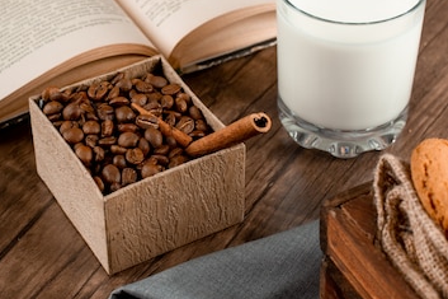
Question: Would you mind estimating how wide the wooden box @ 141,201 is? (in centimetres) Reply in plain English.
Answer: Looks like 9.8 centimetres.

